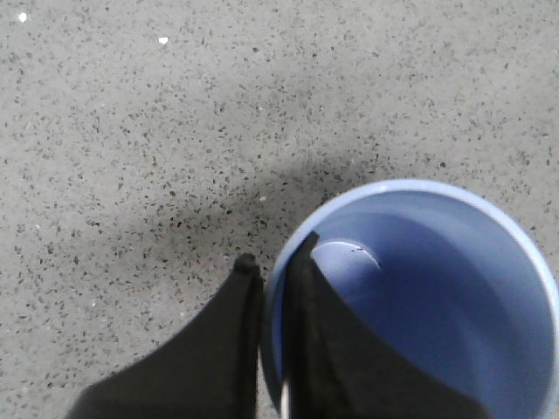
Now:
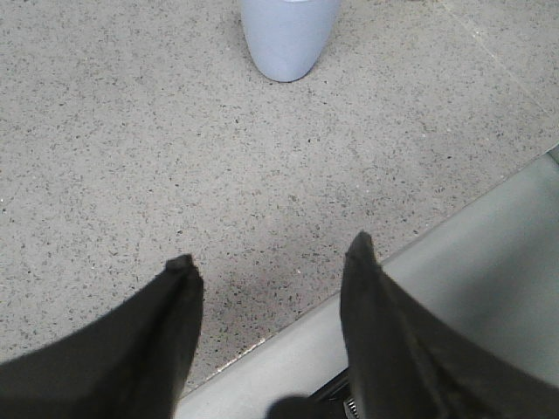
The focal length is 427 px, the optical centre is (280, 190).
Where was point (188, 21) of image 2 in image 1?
[514, 157]
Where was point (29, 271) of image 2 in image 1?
out of view
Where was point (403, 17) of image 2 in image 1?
out of view
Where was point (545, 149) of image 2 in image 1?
out of view
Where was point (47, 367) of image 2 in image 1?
on the gripper
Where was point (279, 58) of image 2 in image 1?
out of view
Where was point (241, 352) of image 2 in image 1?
out of view
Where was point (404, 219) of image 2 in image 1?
out of view
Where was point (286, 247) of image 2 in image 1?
out of view
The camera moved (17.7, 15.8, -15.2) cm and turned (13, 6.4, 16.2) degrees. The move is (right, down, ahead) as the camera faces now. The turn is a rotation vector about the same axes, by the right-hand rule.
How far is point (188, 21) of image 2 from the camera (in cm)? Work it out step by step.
Match in image 1: (514, 157)
Lens distortion: small
Without the rotation = (514, 157) rotated by (-13, -6.4, -16.2) degrees = (450, 198)
Disparity in x = 450 - 188 = 262 px
Pixels from centre = 450 - 280 = 170 px
Depth = (focal length * move right - pixels from centre * move ahead) / disparity = (427 * 17.7 - 170 * (-15.2)) / 262 = (7557.9 - (-2584)) / 262 = 10141.9 / 262 = 38.7 cm
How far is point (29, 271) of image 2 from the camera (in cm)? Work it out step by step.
Match in image 1: out of view, so can't triangulate
Estimated depth ≈ 30.2 cm
